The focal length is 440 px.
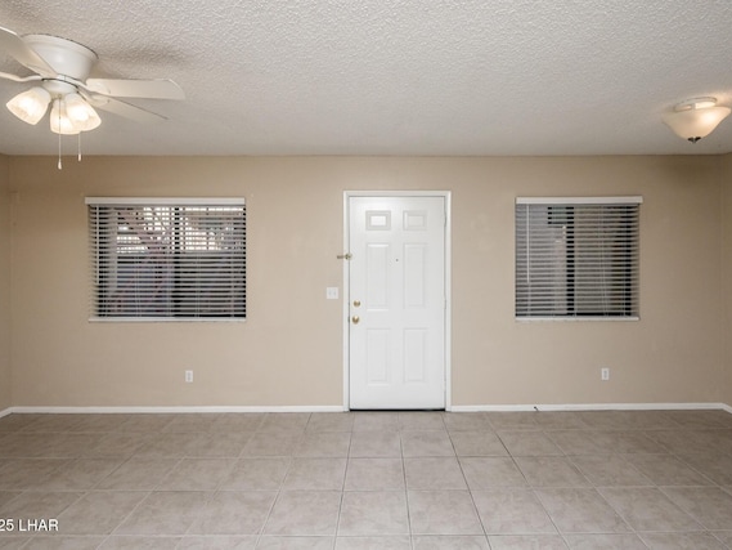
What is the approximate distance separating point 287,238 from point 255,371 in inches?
50.4

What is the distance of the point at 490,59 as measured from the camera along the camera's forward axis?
2.12 meters

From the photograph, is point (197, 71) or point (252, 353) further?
point (252, 353)

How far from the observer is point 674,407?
13.3 feet

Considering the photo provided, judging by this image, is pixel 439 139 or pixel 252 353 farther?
pixel 252 353

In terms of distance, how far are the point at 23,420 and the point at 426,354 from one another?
12.0 feet

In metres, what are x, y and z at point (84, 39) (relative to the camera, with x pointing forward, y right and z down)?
(1.95, -1.22, -1.02)

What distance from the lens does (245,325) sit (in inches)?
163

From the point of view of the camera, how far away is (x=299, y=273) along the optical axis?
4.14m

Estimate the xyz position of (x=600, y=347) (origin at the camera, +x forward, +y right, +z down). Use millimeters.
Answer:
(4079, 2211, 680)

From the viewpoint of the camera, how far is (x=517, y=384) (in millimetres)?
4109

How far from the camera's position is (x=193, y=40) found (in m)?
1.98

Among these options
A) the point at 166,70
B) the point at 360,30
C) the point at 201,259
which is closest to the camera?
the point at 360,30

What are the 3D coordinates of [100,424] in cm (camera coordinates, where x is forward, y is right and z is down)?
(390, -231, 130)

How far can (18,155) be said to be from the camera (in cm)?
416

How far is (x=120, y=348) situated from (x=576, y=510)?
3.94m

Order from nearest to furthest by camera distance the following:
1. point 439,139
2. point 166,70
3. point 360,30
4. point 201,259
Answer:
point 360,30 < point 166,70 < point 439,139 < point 201,259

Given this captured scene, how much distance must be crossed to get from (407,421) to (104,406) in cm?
282

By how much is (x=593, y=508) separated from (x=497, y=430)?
1.17 metres

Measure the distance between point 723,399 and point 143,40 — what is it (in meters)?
5.31

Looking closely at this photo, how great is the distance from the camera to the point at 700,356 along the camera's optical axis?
404 centimetres

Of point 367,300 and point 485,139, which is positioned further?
point 367,300

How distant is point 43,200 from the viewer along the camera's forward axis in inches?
165
